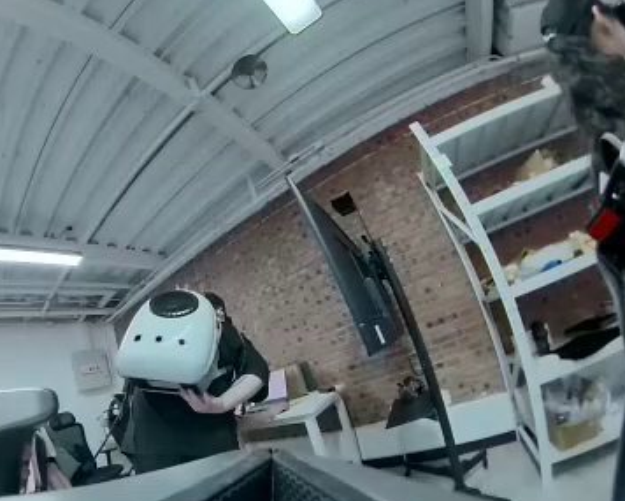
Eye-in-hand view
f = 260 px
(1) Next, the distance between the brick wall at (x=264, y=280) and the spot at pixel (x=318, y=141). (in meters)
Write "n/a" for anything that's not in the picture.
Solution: 1.31
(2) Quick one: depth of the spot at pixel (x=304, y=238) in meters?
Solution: 2.34
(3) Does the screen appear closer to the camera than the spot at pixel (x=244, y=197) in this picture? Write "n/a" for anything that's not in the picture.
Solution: Yes
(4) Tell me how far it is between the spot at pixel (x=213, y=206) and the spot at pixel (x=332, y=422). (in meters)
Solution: 2.49
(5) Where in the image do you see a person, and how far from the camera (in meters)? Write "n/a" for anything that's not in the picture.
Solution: (x=190, y=406), 0.73 m
